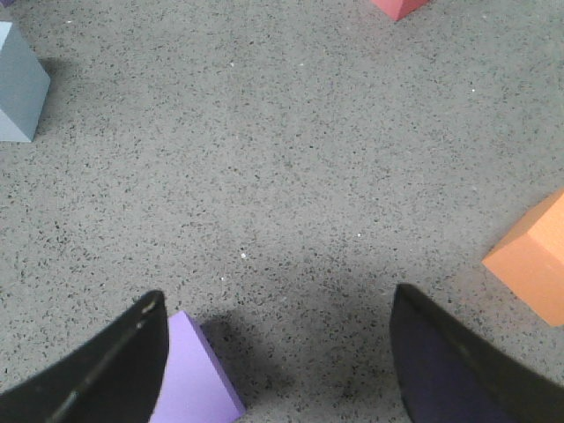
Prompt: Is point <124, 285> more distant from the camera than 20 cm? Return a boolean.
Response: True

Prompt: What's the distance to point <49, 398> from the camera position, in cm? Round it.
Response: 7 cm.

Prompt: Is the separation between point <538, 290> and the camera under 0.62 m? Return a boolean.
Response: True

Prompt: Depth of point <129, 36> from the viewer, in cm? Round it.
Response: 38 cm.

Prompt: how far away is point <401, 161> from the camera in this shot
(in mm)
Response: 338 mm.

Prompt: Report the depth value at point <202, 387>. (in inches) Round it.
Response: 8 in.

